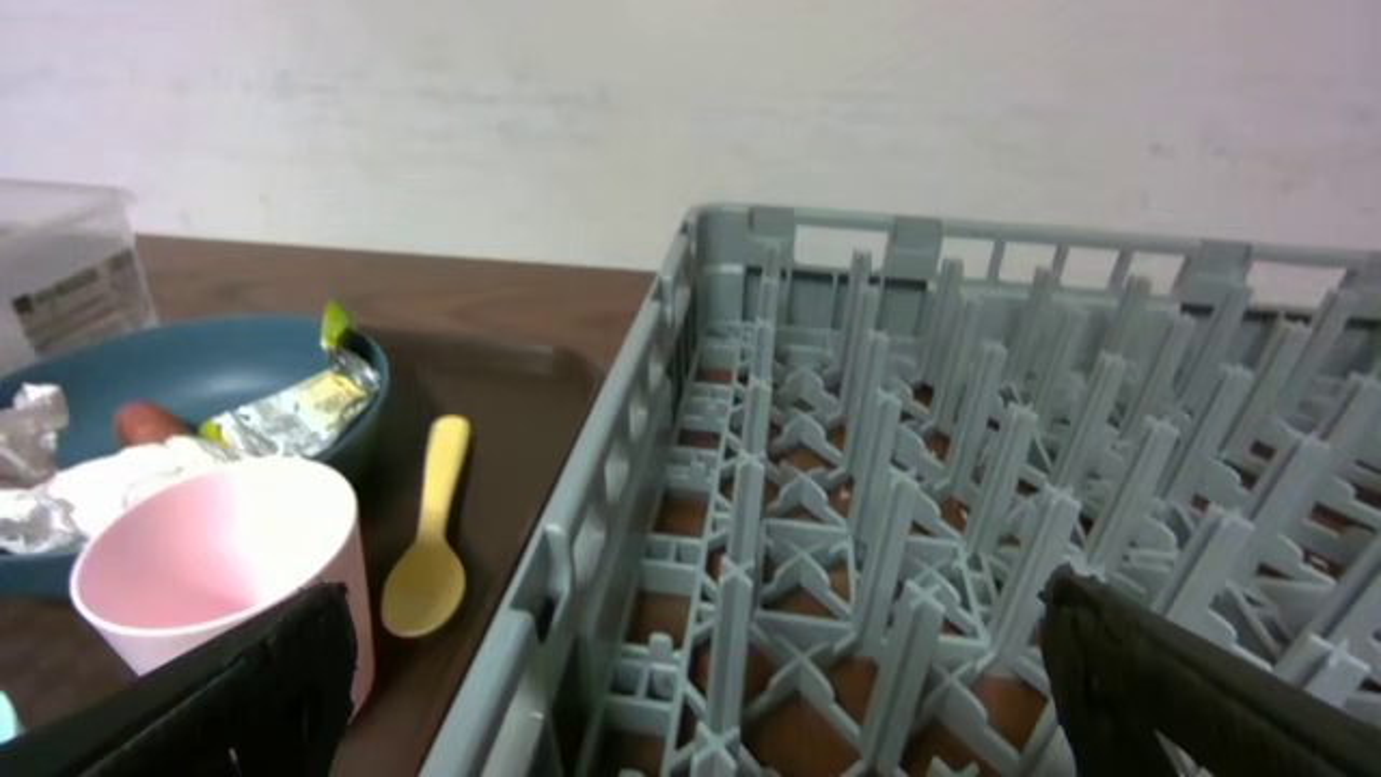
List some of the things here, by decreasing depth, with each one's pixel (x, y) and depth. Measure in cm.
1. clear plastic container: [72, 275], 43.0 cm
2. blue bowl: [195, 370], 41.0 cm
3. silver crumpled wrapper: [307, 417], 37.8 cm
4. reddish brown round object: [143, 421], 35.5 cm
5. gray plastic dish rack: [814, 508], 34.3 cm
6. yellow spoon: [426, 585], 29.6 cm
7. white crumpled tissue: [42, 510], 26.2 cm
8. pink cup: [199, 557], 24.1 cm

